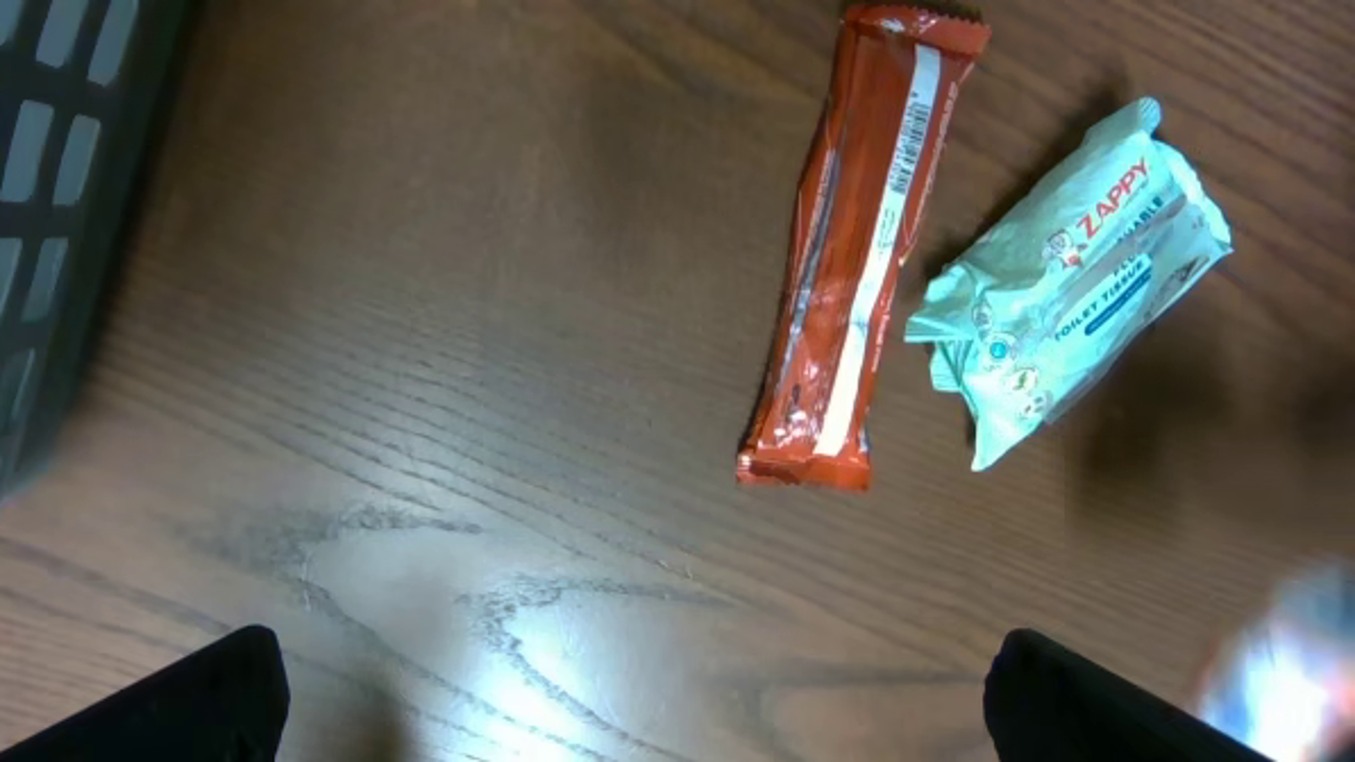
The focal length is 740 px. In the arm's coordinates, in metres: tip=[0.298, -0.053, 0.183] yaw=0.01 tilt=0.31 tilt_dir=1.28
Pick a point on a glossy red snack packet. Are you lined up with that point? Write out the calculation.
Glossy red snack packet: at (909, 46)
Spot straight below the gripper: (583, 417)
Error right in the picture ≈ 0.111 m
Error up in the picture ≈ 0.134 m
Picture right, in the arm's axes = (cos(yaw), sin(yaw)) = (cos(0.01), sin(0.01)) = (1.000, 0.010)
Picture up, in the arm's axes = (-sin(yaw), cos(yaw)) = (-0.010, 1.000)
Move = error right * picture right + error up * picture up = 0.111 * (1.000, 0.010) + 0.134 * (-0.010, 1.000) = (0.110, 0.135) m
Goal = tip + move = (0.298, -0.053) + (0.110, 0.135) = (0.408, 0.082) m
Distance to move = sqrt(0.110^2 + 0.135^2) = 0.174 m
Lined up (within 0.02 m)? 0.174 >= 0.02, so no
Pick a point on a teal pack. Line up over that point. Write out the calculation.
Teal pack: at (1111, 239)
Spot straight below the gripper: (583, 417)
Error right in the picture ≈ 0.181 m
Error up in the picture ≈ 0.069 m
Picture right, in the arm's axes = (cos(yaw), sin(yaw)) = (cos(0.01), sin(0.01)) = (1.000, 0.010)
Picture up, in the arm's axes = (-sin(yaw), cos(yaw)) = (-0.010, 1.000)
Move = error right * picture right + error up * picture up = 0.181 * (1.000, 0.010) + 0.069 * (-0.010, 1.000) = (0.180, 0.071) m
Goal = tip + move = (0.298, -0.053) + (0.180, 0.071) = (0.478, 0.018) m
Distance to move = sqrt(0.180^2 + 0.071^2) = 0.193 m
Lined up before the move (within 0.02 m)? 0.193 >= 0.02, so no
